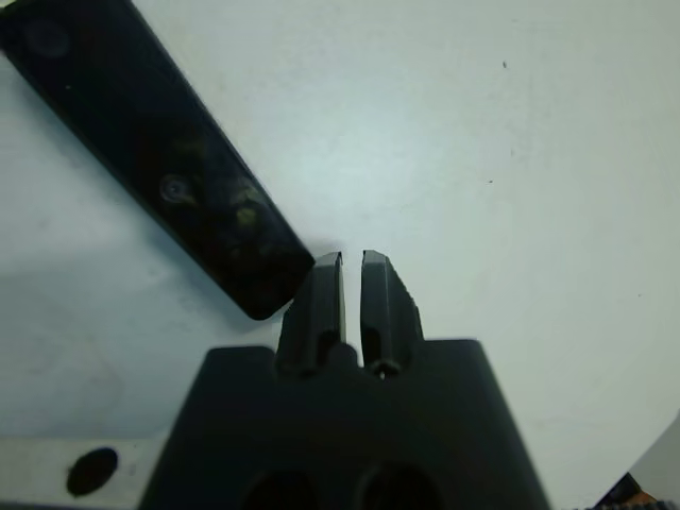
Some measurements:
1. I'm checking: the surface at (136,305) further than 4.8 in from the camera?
No
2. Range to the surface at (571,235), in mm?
Approx. 199 mm
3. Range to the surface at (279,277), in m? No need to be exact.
Approx. 0.11 m
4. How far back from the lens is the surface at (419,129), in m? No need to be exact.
Approx. 0.13 m
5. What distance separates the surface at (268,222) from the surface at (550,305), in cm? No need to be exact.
Approx. 20 cm
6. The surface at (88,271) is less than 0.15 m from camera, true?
Yes
